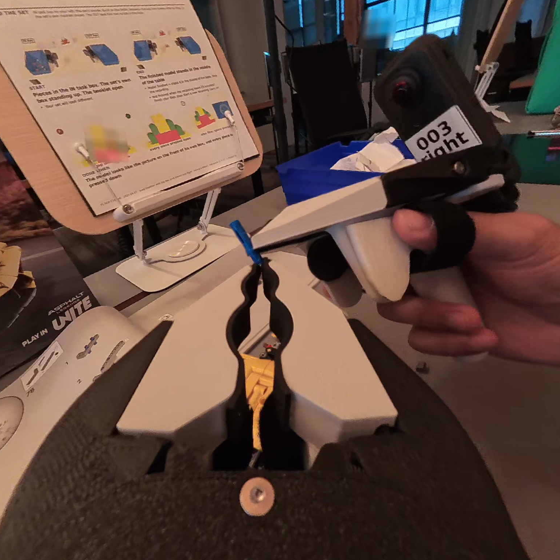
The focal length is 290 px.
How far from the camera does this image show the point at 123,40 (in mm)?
394

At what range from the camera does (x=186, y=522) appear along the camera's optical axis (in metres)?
0.044

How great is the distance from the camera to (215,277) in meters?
0.456

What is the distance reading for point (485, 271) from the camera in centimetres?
16.8

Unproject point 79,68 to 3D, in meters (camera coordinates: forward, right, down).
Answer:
(0.360, -0.248, -0.258)

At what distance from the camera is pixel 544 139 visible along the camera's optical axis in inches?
32.51

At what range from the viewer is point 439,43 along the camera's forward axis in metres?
0.186

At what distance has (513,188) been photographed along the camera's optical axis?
0.649 feet

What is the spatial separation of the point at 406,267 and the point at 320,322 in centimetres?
7.5

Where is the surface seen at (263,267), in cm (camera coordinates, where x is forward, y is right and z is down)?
(12.8, -0.8, -0.5)

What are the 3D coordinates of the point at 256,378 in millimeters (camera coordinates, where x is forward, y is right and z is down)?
(205, -18, 71)

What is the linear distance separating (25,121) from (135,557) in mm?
447

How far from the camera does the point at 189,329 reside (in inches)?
3.51

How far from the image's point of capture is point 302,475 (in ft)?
0.168

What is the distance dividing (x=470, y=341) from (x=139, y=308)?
0.402 metres

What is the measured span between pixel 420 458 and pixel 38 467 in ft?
0.247

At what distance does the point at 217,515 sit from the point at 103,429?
0.107ft
